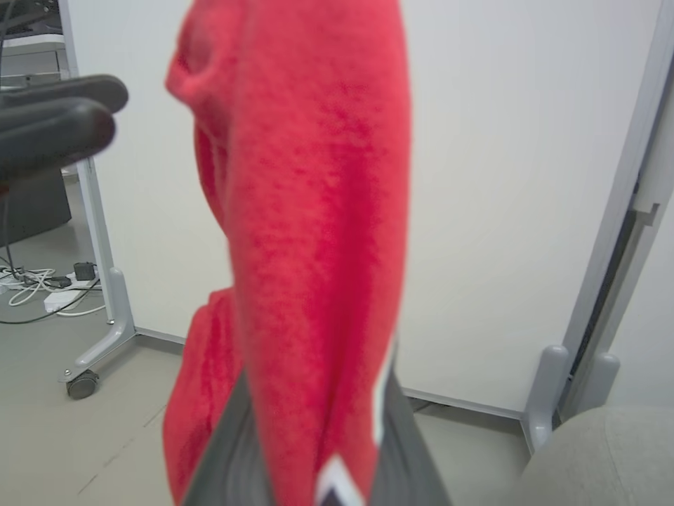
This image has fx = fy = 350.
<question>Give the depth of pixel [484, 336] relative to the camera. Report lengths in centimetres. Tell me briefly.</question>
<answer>Pixel [484, 336] sits 64.0 centimeters from the camera.</answer>
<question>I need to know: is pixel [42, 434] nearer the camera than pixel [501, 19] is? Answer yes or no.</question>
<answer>no</answer>
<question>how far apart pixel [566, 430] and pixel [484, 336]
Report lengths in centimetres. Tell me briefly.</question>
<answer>Straight-line distance, pixel [566, 430] to pixel [484, 336]: 26.1 centimeters.</answer>
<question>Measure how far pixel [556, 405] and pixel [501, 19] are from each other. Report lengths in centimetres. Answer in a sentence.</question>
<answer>Taking depth into account, pixel [556, 405] and pixel [501, 19] are 66.2 centimeters apart.</answer>
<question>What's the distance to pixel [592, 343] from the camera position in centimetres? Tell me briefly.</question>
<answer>Pixel [592, 343] has a depth from the camera of 60.0 centimeters.</answer>
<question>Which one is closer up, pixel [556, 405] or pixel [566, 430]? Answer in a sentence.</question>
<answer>Out of pixel [556, 405] and pixel [566, 430], closest to the camera is pixel [566, 430].</answer>
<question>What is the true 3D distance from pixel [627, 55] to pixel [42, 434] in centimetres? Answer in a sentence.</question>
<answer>Taking depth into account, pixel [627, 55] and pixel [42, 434] are 117.5 centimeters apart.</answer>
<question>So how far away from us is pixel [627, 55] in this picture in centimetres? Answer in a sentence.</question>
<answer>The distance from the camera to pixel [627, 55] comes out to 44.4 centimeters.</answer>
